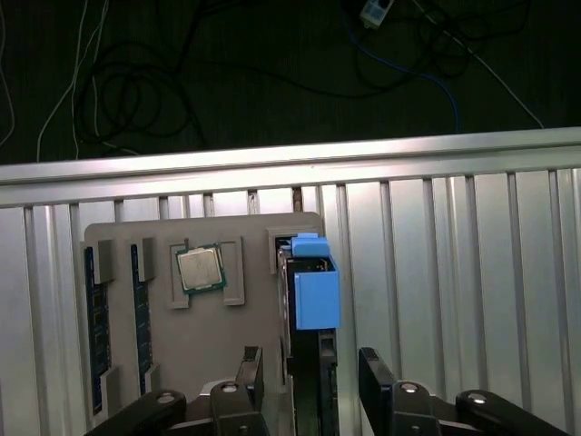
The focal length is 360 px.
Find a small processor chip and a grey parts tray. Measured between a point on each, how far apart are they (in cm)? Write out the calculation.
Small processor chip: pixel (201, 265), depth ≈ 29.9 cm
Grey parts tray: pixel (202, 331), depth ≈ 31.2 cm
Gap across the image ≈ 5.9 cm
Depth gap = 31.2 − 29.9 = 1.3 cm
Straight-line distance = √(gap across the image² + depth gap²) = √(5.9² + 1.3²) = 6.0 cm
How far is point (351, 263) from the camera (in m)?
0.33
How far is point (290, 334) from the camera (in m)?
0.17
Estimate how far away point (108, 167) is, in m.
0.32
